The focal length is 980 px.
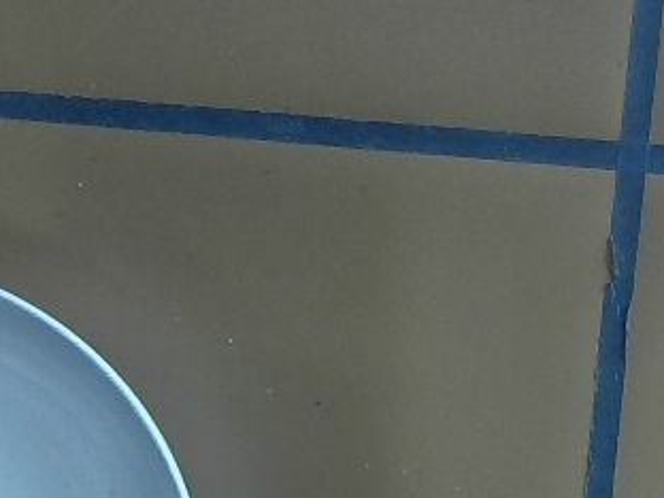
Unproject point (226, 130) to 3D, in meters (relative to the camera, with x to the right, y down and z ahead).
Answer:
(-0.036, -0.041, 0.355)

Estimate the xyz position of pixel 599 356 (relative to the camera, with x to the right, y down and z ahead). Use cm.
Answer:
(9.3, 3.7, 33.4)

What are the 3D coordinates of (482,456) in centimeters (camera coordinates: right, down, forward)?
(5.3, 7.3, 34.2)

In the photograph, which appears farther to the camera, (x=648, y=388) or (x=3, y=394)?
(x=3, y=394)

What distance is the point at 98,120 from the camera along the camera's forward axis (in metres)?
0.362

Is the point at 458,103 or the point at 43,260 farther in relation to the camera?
the point at 43,260

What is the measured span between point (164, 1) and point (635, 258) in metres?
0.186

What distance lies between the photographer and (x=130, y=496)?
354 mm

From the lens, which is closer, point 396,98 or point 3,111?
point 396,98

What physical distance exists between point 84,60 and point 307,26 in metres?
0.079

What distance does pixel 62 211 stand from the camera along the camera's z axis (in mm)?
366

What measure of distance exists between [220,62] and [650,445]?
201 mm

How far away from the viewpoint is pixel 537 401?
1.109 feet

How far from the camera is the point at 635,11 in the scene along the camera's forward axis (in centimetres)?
33.0

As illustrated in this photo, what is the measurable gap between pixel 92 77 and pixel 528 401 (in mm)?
190

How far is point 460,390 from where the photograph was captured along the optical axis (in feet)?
1.124

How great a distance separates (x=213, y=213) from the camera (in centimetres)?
35.6

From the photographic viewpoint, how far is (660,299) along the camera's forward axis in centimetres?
33.0

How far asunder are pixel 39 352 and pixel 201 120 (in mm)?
97

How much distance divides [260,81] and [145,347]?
103mm

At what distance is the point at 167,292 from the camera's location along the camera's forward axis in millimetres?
360
